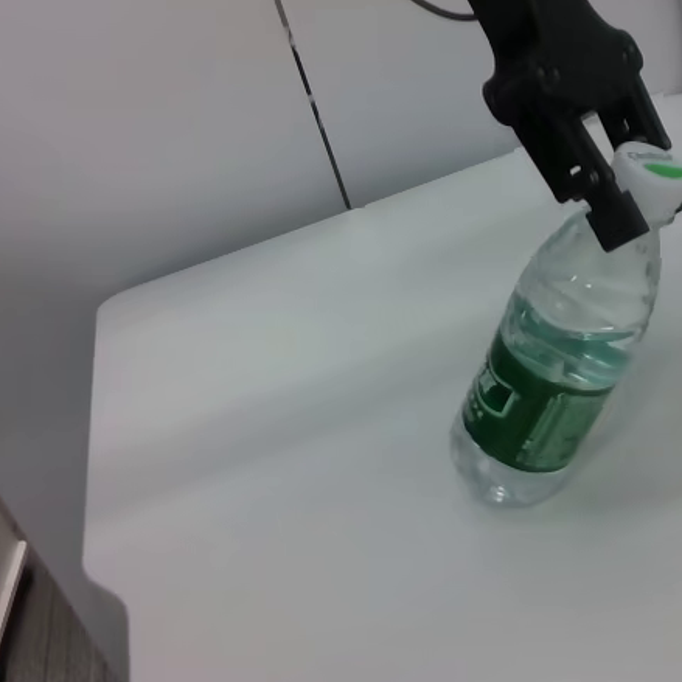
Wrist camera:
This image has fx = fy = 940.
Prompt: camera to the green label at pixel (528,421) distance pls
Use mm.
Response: 420mm

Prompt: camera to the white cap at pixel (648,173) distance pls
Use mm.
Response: 376mm

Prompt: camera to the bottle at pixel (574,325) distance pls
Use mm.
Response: 397mm

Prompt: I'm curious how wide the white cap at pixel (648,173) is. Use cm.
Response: 3.5cm

